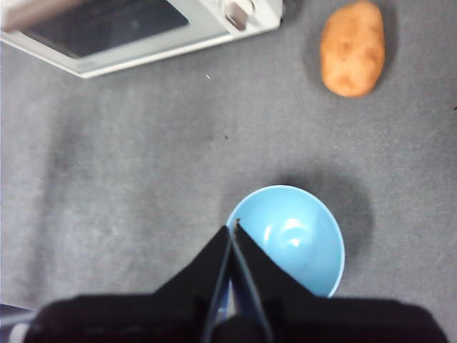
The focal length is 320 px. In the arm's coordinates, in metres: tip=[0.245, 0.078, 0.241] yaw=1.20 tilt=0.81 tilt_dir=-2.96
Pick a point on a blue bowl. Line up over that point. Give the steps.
Blue bowl: pixel (288, 221)
Spot straight below the gripper: (333, 252)
Offset right in the picture ~ -0.052 m
Offset up in the picture ~ 0.034 m
Picture right, in the arm's axes = (cos(yaw), sin(yaw)) = (cos(1.20), sin(1.20)) = (0.362, 0.932)
Picture up, in the arm's axes = (-sin(yaw), cos(yaw)) = (-0.932, 0.362)
Move = offset right * picture right + offset up * picture up = -0.052 * (0.362, 0.932) + 0.034 * (-0.932, 0.362) = (-0.051, -0.036) m
Goal = tip + move = (0.245, 0.078) + (-0.051, -0.036) = (0.194, 0.042) m
Length of the move = sqrt((-0.051)**2 + (-0.036)**2) = 0.062 m
Lined up already (within 0.02 m)? 0.062 >= 0.02, so no
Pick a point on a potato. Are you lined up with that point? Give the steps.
Potato: pixel (353, 53)
Spot straight below the gripper: (333, 252)
Offset right in the picture ~ 0.038 m
Offset up in the picture ~ 0.180 m
Picture right, in the arm's axes = (cos(yaw), sin(yaw)) = (cos(1.20), sin(1.20)) = (0.362, 0.932)
Picture up, in the arm's axes = (-sin(yaw), cos(yaw)) = (-0.932, 0.362)
Move = offset right * picture right + offset up * picture up = 0.038 * (0.362, 0.932) + 0.180 * (-0.932, 0.362) = (-0.154, 0.101) m
Goal = tip + move = (0.245, 0.078) + (-0.154, 0.101) = (0.091, 0.179) m
Length of the move = sqrt((-0.154)**2 + 0.101**2) = 0.184 m
Lined up (within 0.02 m)? 0.184 >= 0.02, so no
